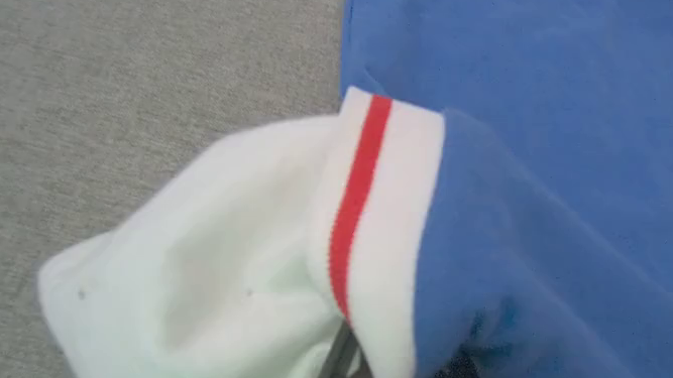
Input: How far away does the spot at (141, 114) sit from the point where this was shot? Roughly is fine.
Output: about 18 cm
Input: What is the direct line distance between the spot at (13, 3) and the spot at (152, 148)? Roughly is fine.
Output: about 8 cm
Input: In this picture, how far from the camera is the spot at (86, 208)? Roughly is fine.
Output: about 16 cm
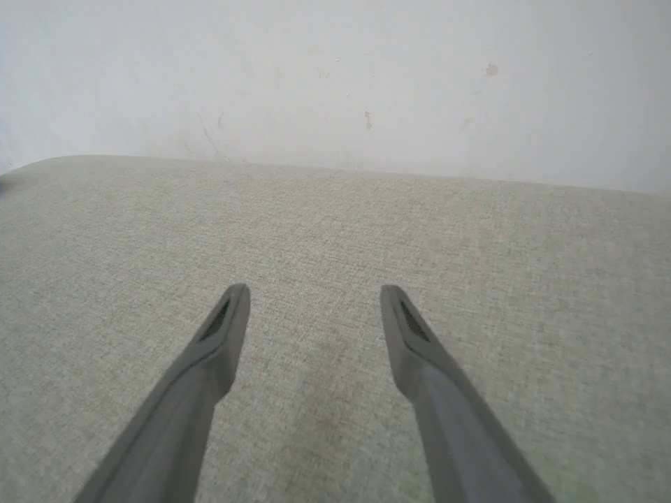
Input: How far away does the spot at (283, 432) sit from the point where this was shot? Roughly is fine.
Output: about 12 cm
Input: What is the direct line distance between the spot at (497, 235) and the spot at (507, 21)? Roughly is fine.
Output: about 21 cm
Input: In this picture, how far from the camera is the spot at (507, 21)? Roughly is fine.
Output: about 29 cm
